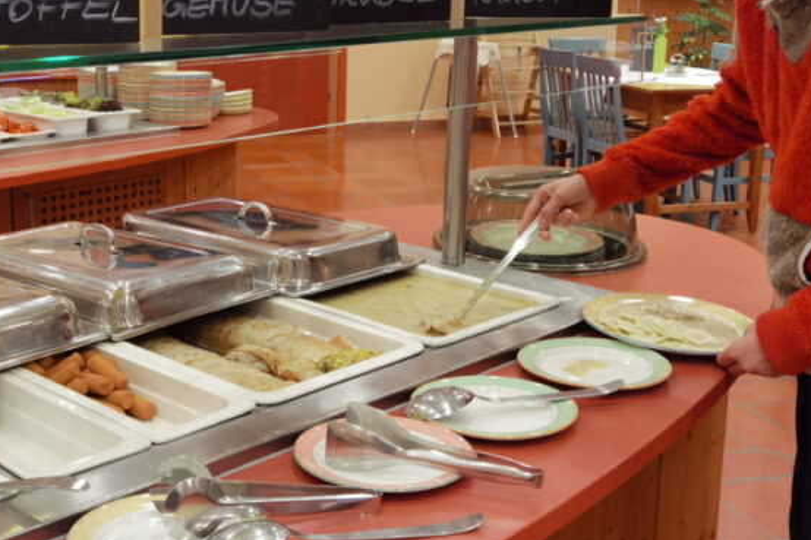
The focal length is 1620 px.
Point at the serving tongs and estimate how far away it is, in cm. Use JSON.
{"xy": [412, 447], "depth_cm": 173.3}
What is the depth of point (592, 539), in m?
2.103
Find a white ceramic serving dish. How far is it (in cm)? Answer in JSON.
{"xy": [315, 328], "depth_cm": 214.3}
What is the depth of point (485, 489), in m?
1.703
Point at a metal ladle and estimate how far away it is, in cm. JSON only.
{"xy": [277, 533], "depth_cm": 158.5}
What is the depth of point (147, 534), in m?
1.582
